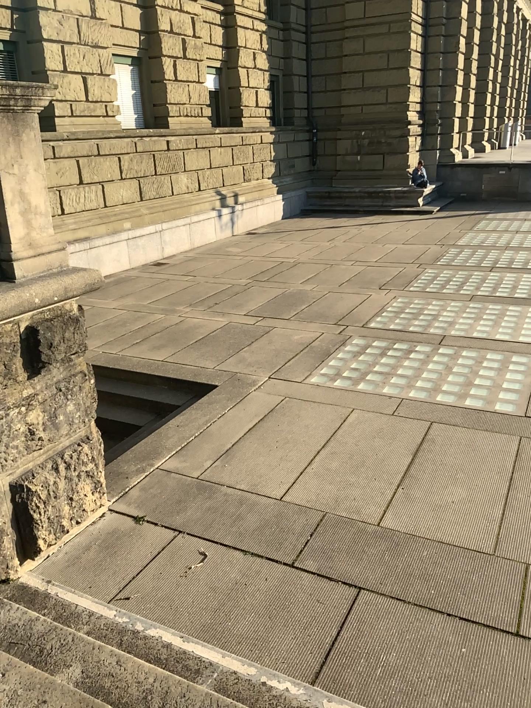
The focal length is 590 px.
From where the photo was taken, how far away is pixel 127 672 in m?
2.63

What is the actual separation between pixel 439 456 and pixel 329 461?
88 cm

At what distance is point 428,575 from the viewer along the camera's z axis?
352 cm

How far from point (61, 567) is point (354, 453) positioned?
7.74 ft

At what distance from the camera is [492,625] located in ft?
10.3

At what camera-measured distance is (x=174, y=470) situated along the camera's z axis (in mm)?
4809

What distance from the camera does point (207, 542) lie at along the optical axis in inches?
153

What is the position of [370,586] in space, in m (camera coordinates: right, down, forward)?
(0.63, 1.41, 3.46)

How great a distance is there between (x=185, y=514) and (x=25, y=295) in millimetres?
1904

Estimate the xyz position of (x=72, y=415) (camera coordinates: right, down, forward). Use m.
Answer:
(-1.25, 0.45, 3.81)

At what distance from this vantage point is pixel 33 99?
130 inches

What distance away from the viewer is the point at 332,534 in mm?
3916

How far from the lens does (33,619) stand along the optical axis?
9.80ft

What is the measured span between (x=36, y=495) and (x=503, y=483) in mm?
3224

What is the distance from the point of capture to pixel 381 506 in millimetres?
4152

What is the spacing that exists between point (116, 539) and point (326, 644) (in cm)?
163

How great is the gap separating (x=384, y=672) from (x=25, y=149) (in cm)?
337

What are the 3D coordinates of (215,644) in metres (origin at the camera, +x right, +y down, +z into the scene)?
(-0.26, 1.57, 3.09)
